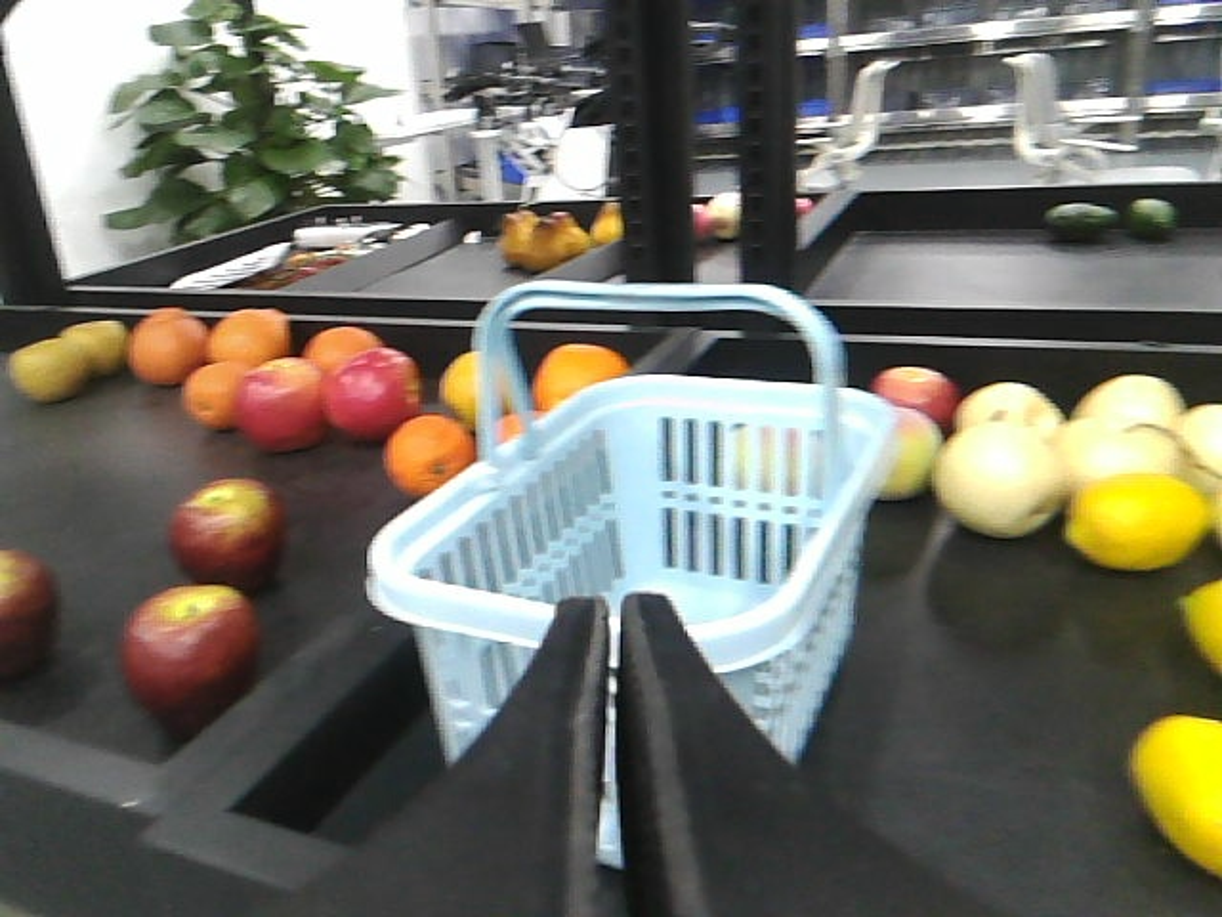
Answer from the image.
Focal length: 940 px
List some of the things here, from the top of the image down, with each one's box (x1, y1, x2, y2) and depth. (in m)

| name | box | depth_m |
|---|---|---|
| green avocado | [1125, 199, 1178, 241] | 1.442 |
| green avocado | [1044, 203, 1119, 243] | 1.465 |
| light blue plastic basket | [369, 281, 894, 760] | 0.612 |
| orange fruit | [208, 308, 292, 367] | 1.157 |
| orange fruit | [126, 308, 208, 386] | 1.200 |
| orange fruit | [302, 325, 384, 373] | 1.053 |
| yellow lemon | [8, 336, 92, 403] | 1.188 |
| orange fruit | [533, 344, 630, 411] | 0.903 |
| red apple | [323, 348, 420, 441] | 0.932 |
| red apple | [235, 357, 328, 453] | 0.938 |
| orange fruit | [181, 361, 248, 430] | 1.028 |
| red apple | [869, 365, 962, 434] | 0.808 |
| orange fruit | [384, 413, 477, 497] | 0.803 |
| yellow lemon | [1064, 472, 1212, 571] | 0.612 |
| red apple | [170, 478, 286, 592] | 0.672 |
| yellow lemon | [1180, 579, 1222, 674] | 0.527 |
| red apple | [120, 585, 260, 739] | 0.527 |
| yellow lemon | [1128, 714, 1222, 877] | 0.419 |

